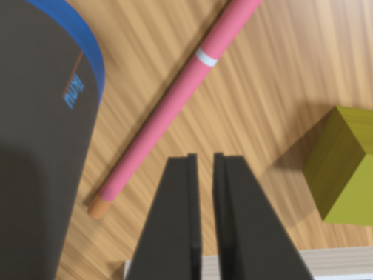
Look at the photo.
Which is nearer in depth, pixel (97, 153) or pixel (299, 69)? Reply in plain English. When pixel (97, 153) and pixel (299, 69) are compared by distance to the camera, the closer is pixel (299, 69).
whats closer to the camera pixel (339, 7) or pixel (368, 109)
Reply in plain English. The nearer to the camera, of pixel (339, 7) and pixel (368, 109), is pixel (339, 7).
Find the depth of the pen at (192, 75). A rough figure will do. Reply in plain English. The depth of the pen at (192, 75) is 120mm.
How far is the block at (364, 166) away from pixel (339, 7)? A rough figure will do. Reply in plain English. In the real scene, the block at (364, 166) and pixel (339, 7) are separated by 53mm, point to point.
